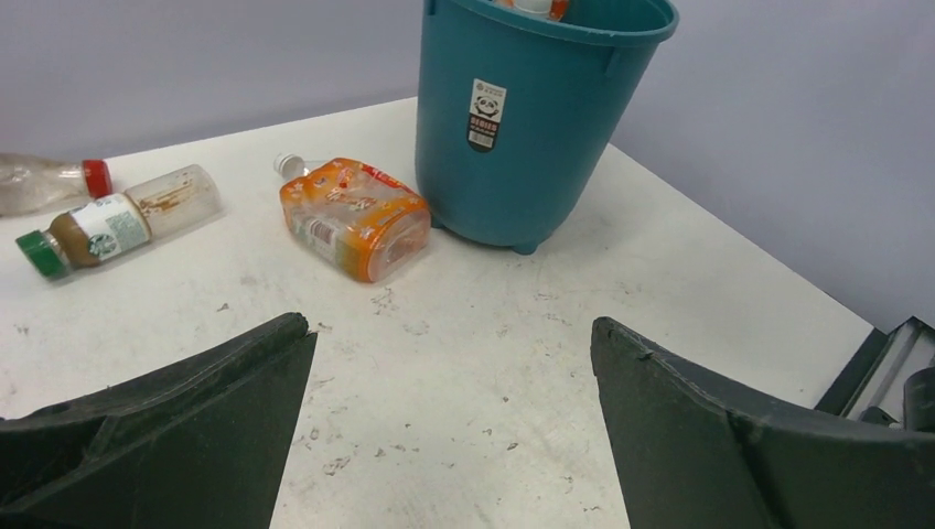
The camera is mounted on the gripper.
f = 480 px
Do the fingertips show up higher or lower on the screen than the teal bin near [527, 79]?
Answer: Lower
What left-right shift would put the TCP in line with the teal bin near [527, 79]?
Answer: 5.3 cm right
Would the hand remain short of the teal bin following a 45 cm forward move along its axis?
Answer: No
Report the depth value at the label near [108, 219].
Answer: 44.0 cm
